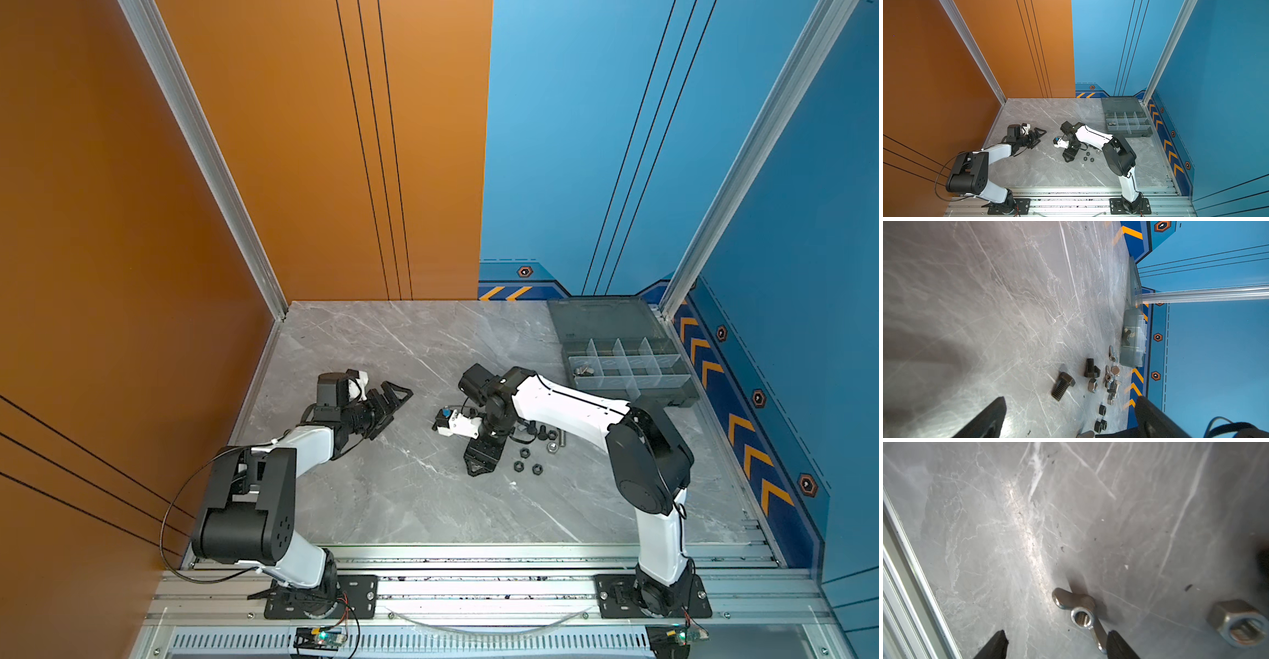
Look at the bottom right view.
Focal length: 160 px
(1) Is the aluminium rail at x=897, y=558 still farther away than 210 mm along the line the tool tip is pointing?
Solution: no
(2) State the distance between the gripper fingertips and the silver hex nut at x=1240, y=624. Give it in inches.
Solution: 4.4 in
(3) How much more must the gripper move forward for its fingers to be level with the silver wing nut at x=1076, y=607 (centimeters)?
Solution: 2.2 cm
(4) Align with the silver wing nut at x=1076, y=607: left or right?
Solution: right
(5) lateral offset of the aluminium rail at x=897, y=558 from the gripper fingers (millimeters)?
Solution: left: 189 mm
